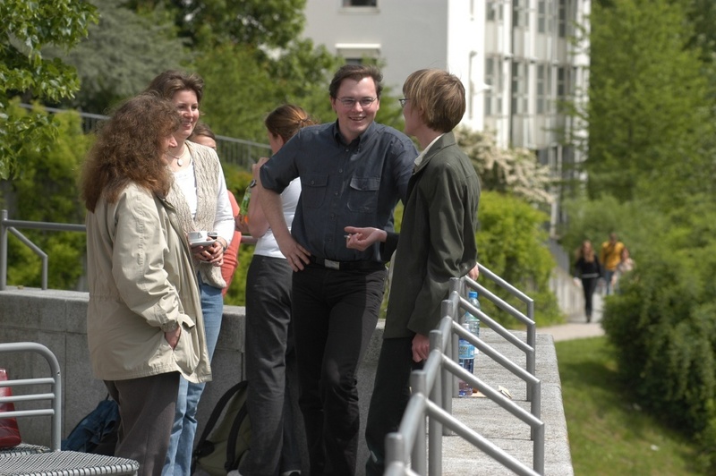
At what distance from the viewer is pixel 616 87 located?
221 feet

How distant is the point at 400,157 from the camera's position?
8.30 metres

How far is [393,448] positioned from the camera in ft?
13.1

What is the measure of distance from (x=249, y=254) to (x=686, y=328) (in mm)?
13214

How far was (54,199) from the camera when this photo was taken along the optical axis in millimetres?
25652

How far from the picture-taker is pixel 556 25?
78461mm

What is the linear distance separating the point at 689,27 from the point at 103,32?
125 ft

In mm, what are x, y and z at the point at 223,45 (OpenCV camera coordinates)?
(-3256, -4662, 46632)

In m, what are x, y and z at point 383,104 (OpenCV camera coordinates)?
(0.61, -3.20, 46.10)

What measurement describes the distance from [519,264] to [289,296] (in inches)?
1000

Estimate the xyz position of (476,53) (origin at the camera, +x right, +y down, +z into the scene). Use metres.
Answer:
(3.66, -5.70, 59.54)

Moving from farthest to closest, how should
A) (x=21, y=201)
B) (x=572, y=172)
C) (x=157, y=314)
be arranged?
(x=572, y=172), (x=21, y=201), (x=157, y=314)

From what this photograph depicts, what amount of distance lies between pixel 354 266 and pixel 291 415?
2.08 metres

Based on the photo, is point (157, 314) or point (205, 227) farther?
point (205, 227)

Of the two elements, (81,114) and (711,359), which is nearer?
(81,114)

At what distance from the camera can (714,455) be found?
31482 mm

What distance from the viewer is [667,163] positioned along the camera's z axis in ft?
209

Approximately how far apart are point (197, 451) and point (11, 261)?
14.1 metres

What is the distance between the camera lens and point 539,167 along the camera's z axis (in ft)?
195

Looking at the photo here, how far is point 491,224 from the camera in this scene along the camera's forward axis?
34.0 meters

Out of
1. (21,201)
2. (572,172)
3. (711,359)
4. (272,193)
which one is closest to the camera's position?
(272,193)

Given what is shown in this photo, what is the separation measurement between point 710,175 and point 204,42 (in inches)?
745

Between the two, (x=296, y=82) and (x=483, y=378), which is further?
(x=296, y=82)
